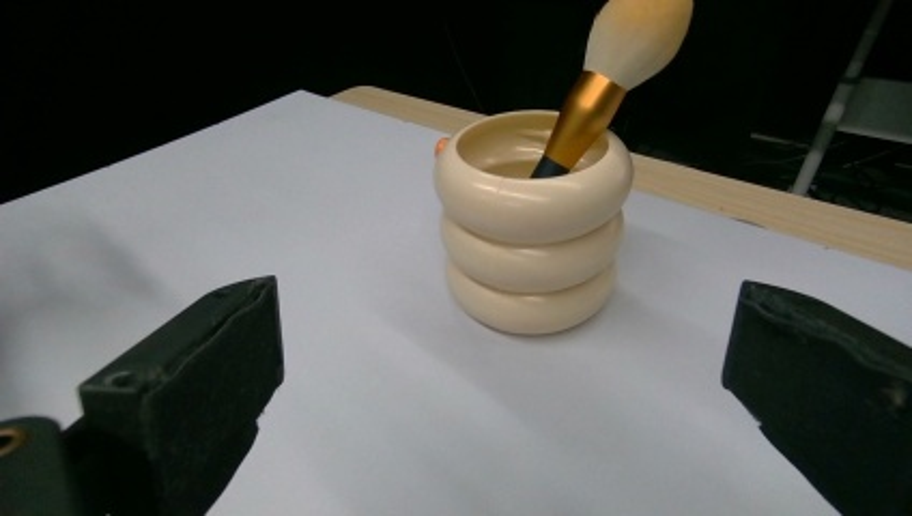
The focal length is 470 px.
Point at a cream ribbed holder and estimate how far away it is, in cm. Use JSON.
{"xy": [530, 231], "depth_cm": 21.4}
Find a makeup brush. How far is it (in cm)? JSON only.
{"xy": [637, 31], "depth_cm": 20.7}
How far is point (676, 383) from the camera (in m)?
0.229
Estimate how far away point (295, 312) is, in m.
0.295
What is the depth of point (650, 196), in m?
0.358
